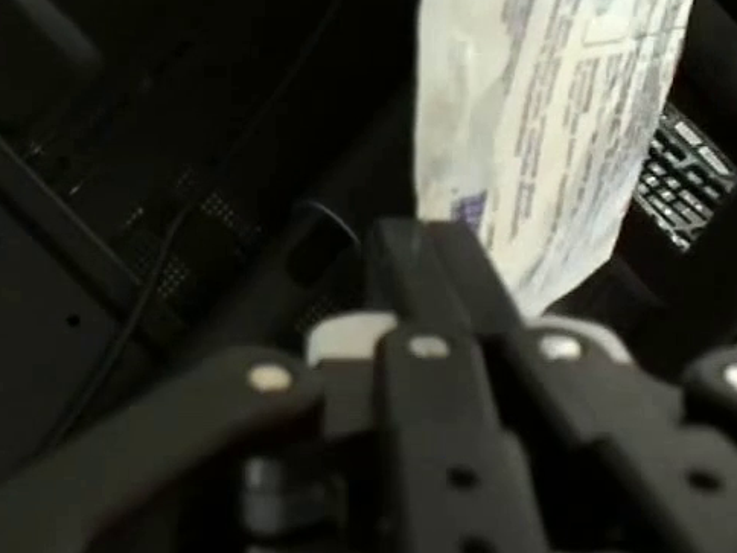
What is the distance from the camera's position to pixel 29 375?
746 millimetres

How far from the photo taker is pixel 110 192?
31.43 inches

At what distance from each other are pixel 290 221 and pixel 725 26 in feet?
1.328

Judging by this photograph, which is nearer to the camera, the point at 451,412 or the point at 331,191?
the point at 451,412

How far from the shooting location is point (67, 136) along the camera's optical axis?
788 mm

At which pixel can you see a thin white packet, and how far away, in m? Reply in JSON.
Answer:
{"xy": [567, 6], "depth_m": 0.174}

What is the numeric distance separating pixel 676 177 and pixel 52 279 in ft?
1.745

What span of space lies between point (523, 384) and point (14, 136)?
707 millimetres

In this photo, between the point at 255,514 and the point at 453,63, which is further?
the point at 453,63

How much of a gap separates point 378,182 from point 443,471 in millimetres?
719

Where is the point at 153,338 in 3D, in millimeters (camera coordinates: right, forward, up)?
(-152, 784, -44)

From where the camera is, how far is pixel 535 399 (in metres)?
0.124

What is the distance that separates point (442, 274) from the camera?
0.150m

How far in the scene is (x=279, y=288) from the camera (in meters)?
0.779

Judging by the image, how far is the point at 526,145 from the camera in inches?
7.11

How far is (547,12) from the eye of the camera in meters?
0.172

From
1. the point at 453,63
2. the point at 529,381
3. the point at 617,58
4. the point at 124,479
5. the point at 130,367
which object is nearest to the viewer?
the point at 124,479

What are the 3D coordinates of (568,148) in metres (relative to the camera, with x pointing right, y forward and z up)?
(0.033, 0.189, 0.021)
